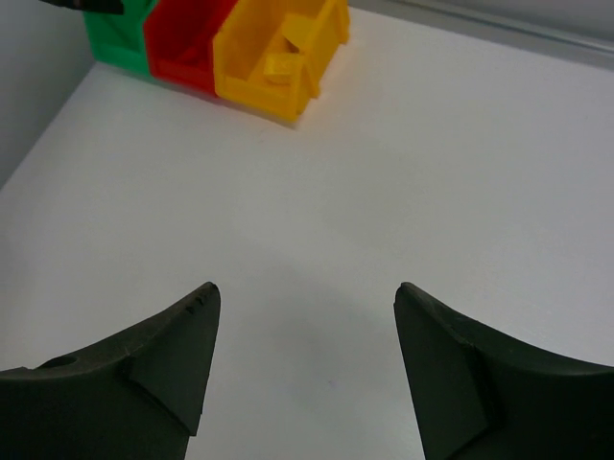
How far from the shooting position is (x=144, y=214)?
49.4 centimetres

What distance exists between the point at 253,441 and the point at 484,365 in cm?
36.4

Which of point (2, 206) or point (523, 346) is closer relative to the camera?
point (523, 346)

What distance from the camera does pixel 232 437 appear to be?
0.381m

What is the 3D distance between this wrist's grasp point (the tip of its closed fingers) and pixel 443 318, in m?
0.060

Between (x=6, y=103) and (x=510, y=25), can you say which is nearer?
(x=510, y=25)

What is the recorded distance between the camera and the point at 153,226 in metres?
0.484

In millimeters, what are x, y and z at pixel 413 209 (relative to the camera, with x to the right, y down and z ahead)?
(110, -25, 409)

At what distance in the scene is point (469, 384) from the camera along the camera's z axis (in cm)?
8.0

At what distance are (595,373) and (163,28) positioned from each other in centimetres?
59.2

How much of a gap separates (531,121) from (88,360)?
46.0cm

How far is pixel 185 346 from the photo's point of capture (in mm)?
107

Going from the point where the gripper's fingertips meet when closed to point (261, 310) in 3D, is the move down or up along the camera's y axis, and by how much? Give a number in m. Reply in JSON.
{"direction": "down", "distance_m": 0.062}

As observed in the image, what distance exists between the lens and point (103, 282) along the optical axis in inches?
18.78

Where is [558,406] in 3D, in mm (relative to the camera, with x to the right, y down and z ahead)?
(34, 24, 52)

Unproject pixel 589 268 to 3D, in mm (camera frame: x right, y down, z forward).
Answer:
(261, 34, 350)

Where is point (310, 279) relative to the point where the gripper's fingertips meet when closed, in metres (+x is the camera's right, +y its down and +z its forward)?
(0.001, 0.028, 0.264)

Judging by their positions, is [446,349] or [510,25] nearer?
[446,349]

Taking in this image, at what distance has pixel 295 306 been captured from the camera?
40.7cm

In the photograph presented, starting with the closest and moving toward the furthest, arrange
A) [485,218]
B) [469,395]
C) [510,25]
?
1. [469,395]
2. [485,218]
3. [510,25]

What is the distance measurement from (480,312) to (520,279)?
0.051 meters

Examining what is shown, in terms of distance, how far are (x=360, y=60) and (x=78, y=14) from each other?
487mm

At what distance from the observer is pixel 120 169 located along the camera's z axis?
1.731 ft

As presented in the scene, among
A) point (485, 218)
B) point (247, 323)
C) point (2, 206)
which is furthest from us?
point (2, 206)

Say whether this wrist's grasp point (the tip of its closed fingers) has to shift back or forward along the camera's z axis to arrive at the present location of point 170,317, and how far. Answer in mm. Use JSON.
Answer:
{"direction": "back", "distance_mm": 44}

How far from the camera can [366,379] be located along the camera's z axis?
1.207 ft
